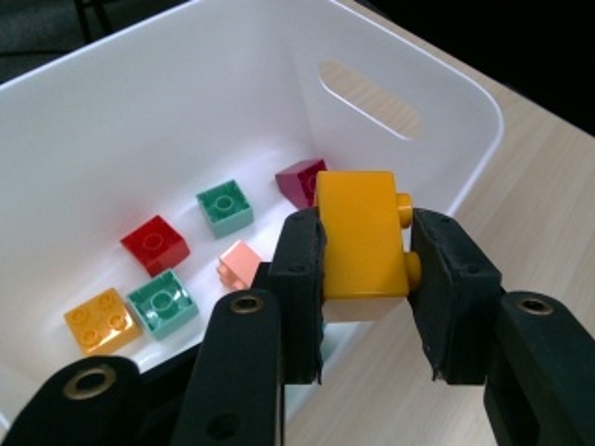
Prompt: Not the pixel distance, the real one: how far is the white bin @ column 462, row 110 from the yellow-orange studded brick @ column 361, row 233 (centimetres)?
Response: About 16.8 centimetres.

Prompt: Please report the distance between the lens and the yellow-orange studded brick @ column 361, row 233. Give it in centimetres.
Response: About 8.7 centimetres.

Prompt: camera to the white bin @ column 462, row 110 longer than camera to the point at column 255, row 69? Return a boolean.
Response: False

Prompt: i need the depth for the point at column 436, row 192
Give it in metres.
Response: About 0.259 metres.

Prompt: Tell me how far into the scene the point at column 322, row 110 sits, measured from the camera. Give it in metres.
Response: About 0.306 metres.

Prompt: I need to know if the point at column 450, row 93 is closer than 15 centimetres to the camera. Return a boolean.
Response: False

